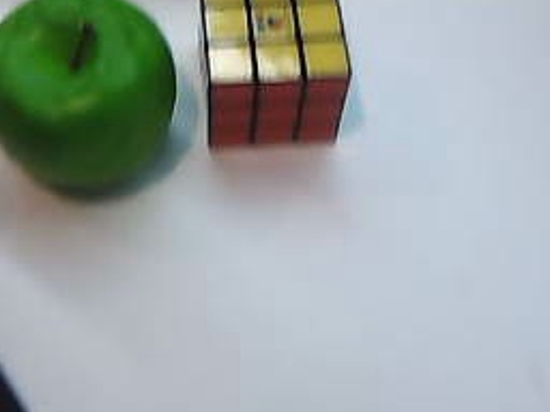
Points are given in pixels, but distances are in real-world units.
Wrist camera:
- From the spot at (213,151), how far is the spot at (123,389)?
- 10.9 centimetres
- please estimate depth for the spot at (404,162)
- 43.3 centimetres
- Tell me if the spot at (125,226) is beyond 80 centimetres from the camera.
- No
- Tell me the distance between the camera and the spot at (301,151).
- 43.2 centimetres
